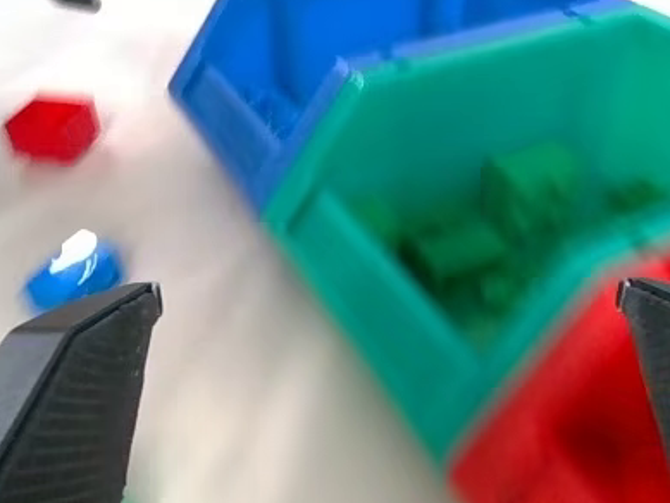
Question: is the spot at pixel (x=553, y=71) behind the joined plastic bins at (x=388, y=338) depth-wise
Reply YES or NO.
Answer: YES

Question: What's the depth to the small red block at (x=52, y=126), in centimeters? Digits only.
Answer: 33.1

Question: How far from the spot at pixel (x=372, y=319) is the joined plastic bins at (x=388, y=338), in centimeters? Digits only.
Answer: 1.0

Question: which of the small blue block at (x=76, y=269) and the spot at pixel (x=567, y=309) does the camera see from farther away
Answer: small blue block at (x=76, y=269)

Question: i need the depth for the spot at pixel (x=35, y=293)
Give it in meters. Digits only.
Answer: 0.252

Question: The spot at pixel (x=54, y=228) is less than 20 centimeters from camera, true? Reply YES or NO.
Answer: NO

